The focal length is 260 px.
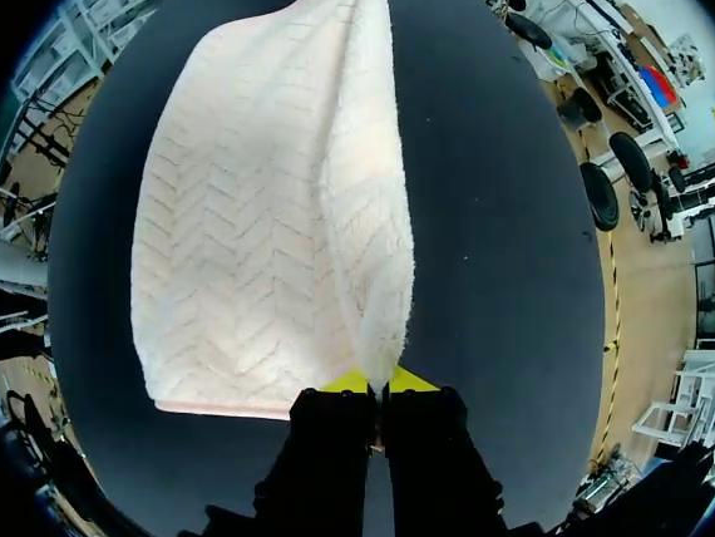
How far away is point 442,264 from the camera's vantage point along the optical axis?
0.193 meters

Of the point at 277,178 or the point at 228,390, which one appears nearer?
the point at 228,390

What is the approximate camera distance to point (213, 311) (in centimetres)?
14.3

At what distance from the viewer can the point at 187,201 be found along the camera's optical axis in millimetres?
149

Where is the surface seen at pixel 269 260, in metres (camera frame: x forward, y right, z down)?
(0.151, -0.053, -0.005)

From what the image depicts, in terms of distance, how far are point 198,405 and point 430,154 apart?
0.255 metres

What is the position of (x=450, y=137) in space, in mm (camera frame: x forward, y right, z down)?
(207, 82, -120)

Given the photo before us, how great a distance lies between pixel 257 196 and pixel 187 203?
0.173 ft

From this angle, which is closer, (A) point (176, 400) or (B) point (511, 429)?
(A) point (176, 400)

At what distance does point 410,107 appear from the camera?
0.680 feet

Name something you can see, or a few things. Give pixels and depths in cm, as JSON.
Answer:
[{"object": "towel", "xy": [262, 215], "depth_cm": 15.5}]

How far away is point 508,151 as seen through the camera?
0.212 metres

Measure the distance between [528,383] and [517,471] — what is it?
10.7 centimetres

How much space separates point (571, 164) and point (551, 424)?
0.300 meters

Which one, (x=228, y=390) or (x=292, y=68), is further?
(x=292, y=68)

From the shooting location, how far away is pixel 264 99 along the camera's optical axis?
16.4 cm

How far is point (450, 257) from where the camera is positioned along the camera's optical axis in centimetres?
19.4

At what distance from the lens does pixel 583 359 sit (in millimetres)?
195
